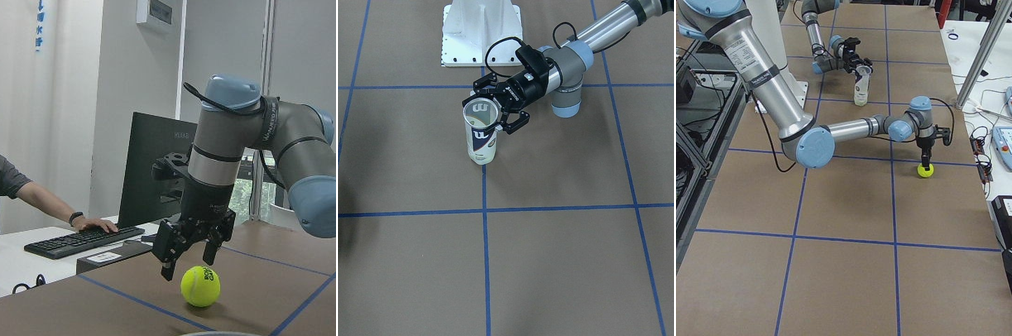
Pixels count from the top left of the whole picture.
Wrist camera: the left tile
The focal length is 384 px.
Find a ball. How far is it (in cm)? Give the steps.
Position in the image: (201, 285)
Edge pixels: (200, 266), (200, 307)
Apparent span = 307 - 266 = 41 px
Real span ≈ 6.8 cm
Depth = focal length × real span / apparent span = 384 × 6.8 / 41 = 63.7 cm
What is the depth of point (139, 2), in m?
2.606
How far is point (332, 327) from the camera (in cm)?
62.8
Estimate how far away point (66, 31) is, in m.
2.440
